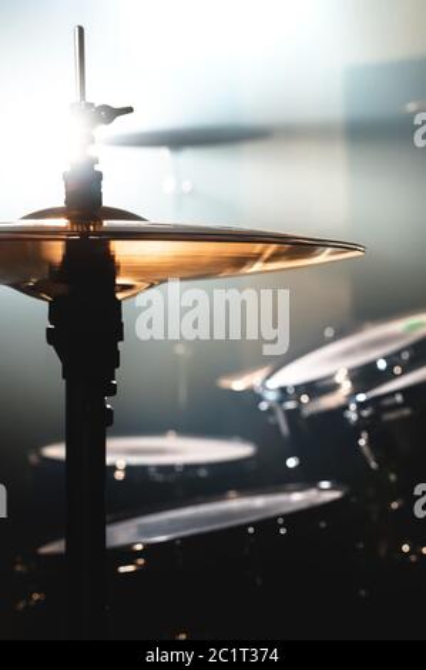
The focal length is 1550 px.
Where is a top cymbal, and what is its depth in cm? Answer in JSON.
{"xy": [188, 137], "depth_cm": 374.2}
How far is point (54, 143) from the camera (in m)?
3.72
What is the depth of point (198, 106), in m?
3.89
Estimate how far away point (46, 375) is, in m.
3.98
